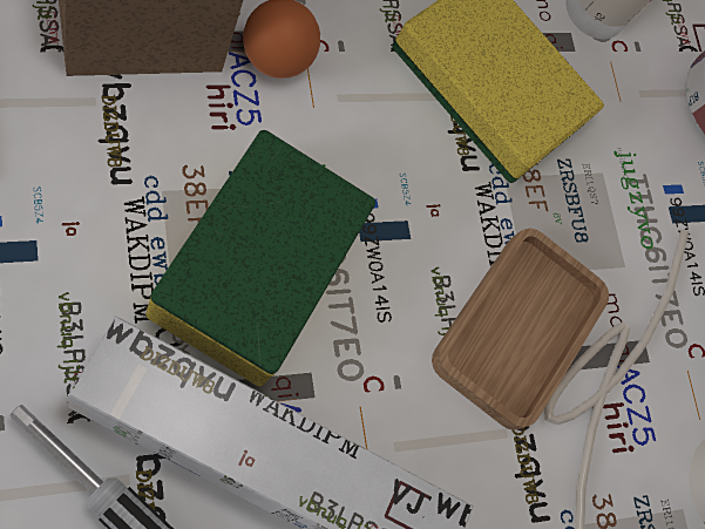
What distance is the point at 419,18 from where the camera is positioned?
0.54 m

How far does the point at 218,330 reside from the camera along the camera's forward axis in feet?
1.43

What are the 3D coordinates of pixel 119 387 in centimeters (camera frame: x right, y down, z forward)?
(-10.6, 5.6, 41.6)

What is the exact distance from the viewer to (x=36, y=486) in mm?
426

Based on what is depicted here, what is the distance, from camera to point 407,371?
496 mm

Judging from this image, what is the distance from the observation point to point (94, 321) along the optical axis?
1.501ft

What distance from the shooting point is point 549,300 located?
53.1 centimetres

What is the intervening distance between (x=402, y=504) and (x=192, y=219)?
0.18 m

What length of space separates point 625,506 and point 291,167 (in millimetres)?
257

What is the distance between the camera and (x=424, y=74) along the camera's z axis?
551 millimetres

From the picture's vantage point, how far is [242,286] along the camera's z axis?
44.5cm

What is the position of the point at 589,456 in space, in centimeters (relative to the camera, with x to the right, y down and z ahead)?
(12.8, 10.4, 50.5)
